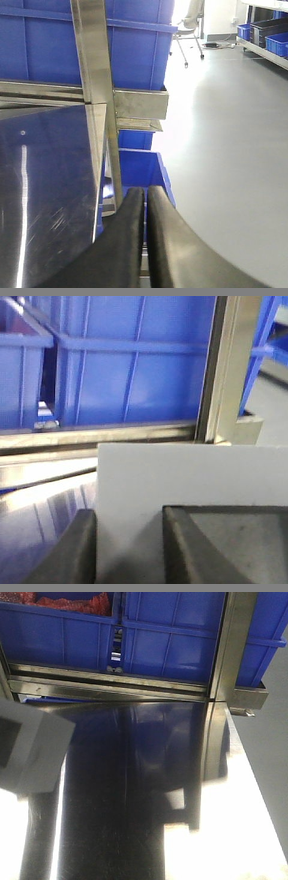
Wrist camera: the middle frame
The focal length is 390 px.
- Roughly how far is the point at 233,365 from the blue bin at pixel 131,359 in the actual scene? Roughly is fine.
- roughly 18 cm
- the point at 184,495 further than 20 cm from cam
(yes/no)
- no
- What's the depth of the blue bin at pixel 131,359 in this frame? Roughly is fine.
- Roughly 71 cm from the viewpoint.
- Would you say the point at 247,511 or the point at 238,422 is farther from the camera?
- The point at 238,422 sits farther back.
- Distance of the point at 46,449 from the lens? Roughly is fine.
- It's roughly 64 cm from the lens.
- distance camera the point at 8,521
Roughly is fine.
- It's 54 cm away.
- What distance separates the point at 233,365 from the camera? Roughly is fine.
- Approximately 70 cm.
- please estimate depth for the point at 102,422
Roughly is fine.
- Its depth is about 75 cm.
